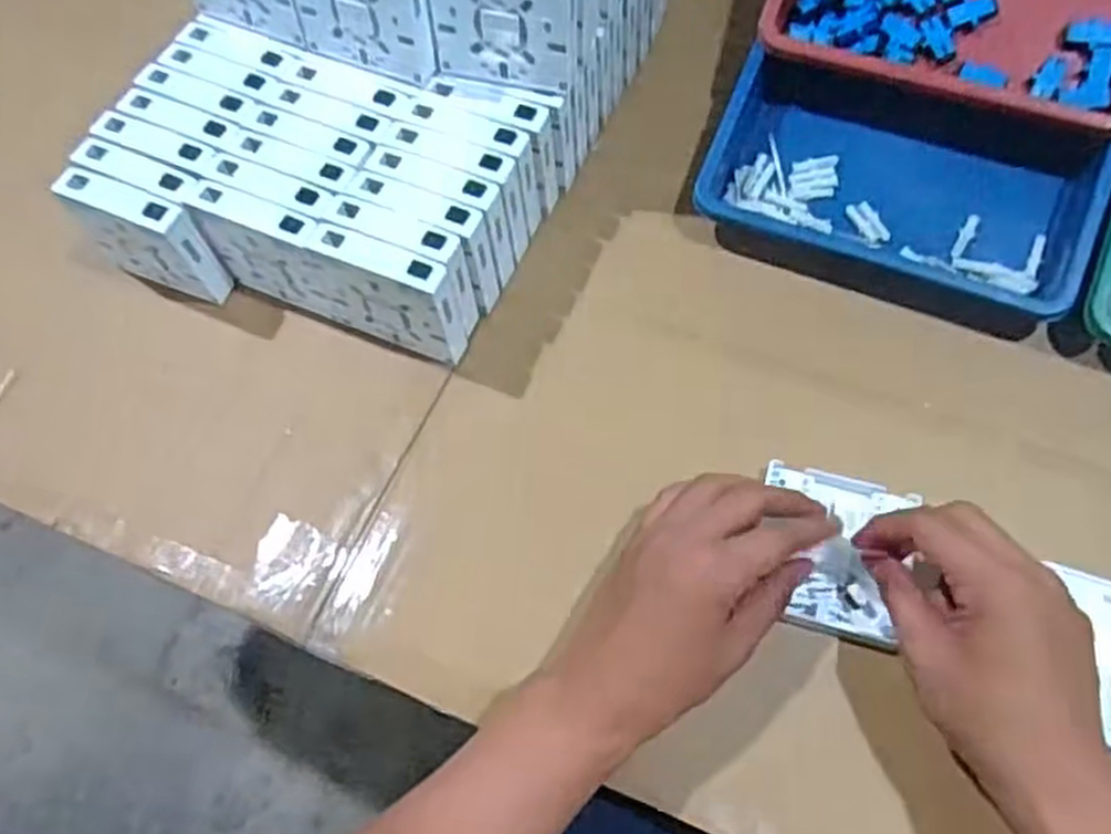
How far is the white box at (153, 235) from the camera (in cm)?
58.0
